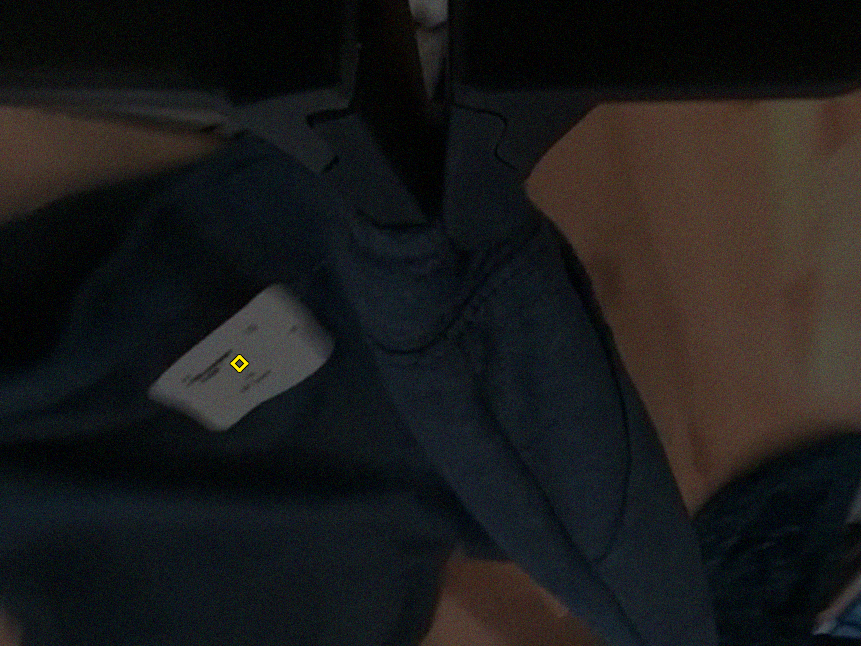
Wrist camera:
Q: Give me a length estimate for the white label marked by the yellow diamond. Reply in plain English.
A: In real life, the white label marked by the yellow diamond is about 56mm long.
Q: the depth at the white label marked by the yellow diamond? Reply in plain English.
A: The white label marked by the yellow diamond has a depth from the camera of 201mm.
